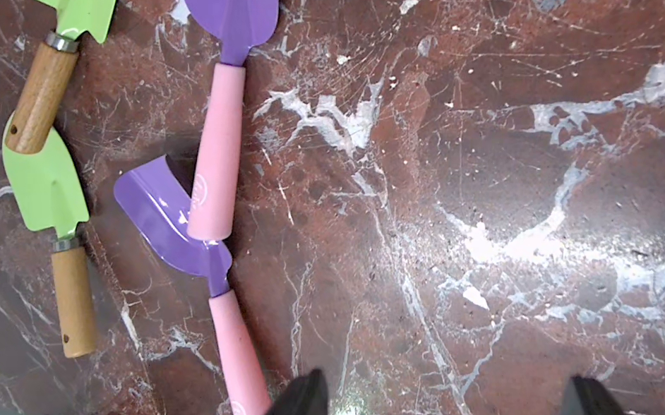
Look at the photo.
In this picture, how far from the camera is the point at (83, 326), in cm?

Approximately 46.2 cm

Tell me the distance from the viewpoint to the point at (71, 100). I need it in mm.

Approximately 414 mm

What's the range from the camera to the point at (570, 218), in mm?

Approximately 231 mm

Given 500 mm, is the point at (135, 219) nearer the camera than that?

Yes

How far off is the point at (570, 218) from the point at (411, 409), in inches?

Approximately 6.8 in

